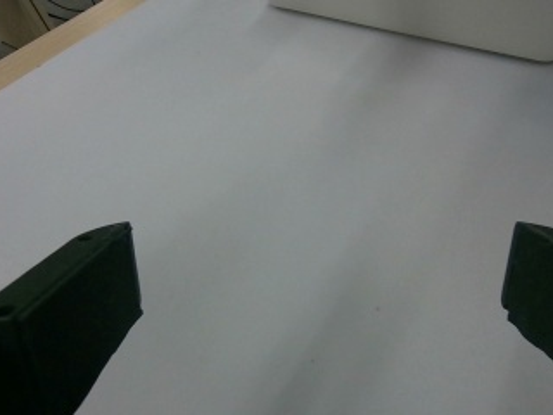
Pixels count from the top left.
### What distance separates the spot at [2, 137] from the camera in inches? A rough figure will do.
~12 inches

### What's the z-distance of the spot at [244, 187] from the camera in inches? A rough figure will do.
~9 inches

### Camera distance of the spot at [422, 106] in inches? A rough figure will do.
~10 inches

